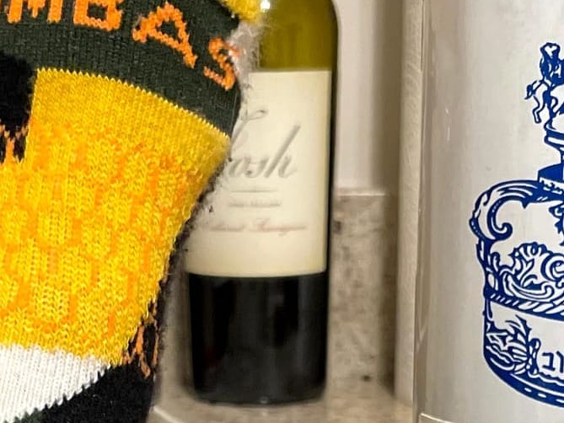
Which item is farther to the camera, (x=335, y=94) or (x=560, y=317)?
(x=335, y=94)

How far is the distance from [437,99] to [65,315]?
15 cm

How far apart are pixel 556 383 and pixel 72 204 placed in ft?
0.62

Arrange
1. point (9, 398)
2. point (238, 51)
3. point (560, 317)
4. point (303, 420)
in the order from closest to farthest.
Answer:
1. point (560, 317)
2. point (9, 398)
3. point (238, 51)
4. point (303, 420)

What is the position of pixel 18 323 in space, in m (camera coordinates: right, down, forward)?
(-0.09, 0.04, 0.36)

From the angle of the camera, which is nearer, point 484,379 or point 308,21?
point 484,379

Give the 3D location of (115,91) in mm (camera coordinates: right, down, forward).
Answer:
(-65, -47, 405)

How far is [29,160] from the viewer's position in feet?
1.29

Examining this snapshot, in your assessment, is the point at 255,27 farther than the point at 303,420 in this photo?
No

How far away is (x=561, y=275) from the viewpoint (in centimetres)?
27

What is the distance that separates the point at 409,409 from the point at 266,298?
0.11 meters

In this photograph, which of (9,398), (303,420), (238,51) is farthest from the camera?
(303,420)

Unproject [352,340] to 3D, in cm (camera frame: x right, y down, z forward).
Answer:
(5, 9, 70)

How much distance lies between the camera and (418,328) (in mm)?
312

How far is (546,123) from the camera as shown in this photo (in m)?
0.27

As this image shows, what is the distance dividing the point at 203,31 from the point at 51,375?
16 cm

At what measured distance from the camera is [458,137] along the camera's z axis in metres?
0.29

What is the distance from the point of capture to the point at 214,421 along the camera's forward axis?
624 millimetres

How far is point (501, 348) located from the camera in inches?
11.1

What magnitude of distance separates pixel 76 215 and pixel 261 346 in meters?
0.29

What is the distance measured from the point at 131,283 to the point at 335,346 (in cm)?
34

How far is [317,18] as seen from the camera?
2.10 ft

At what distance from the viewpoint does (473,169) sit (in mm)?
283
